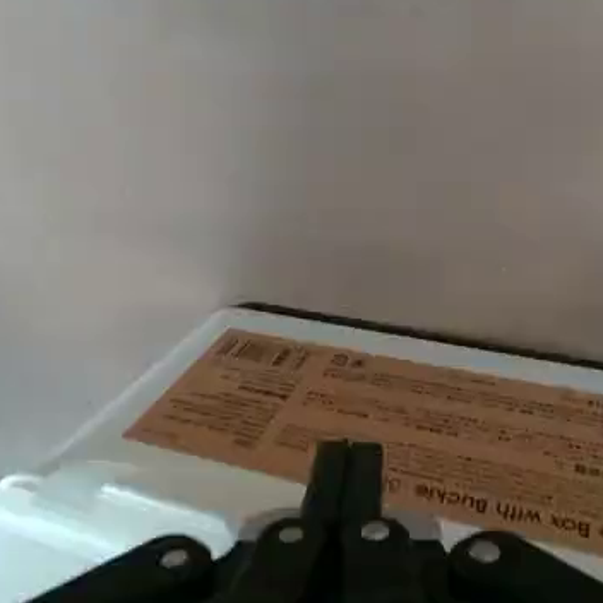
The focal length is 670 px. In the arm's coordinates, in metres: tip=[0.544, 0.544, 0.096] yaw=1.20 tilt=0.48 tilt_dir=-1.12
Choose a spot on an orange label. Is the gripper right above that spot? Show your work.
Orange label: at (439, 422)
Spot straight below the gripper: (450, 290)
Offset right in the image: about 0.010 m
Offset up in the image: about -0.014 m
Image right, in the arm's axes = (cos(yaw), sin(yaw)) = (cos(1.20), sin(1.20)) = (0.362, 0.932)
Image up, in the arm's axes = (-sin(yaw), cos(yaw)) = (-0.932, 0.362)
Move = offset right * image right + offset up * image up = 0.010 * (0.362, 0.932) + (-0.014) * (-0.932, 0.362) = (0.017, 0.004) m
New position = tip + move = (0.544, 0.544) + (0.017, 0.004) = (0.561, 0.548) m
Distance to move = sqrt(0.017^2 + 0.004^2) = 0.017 m
Lined up (within 0.02 m)? 0.017 < 0.02, so yes
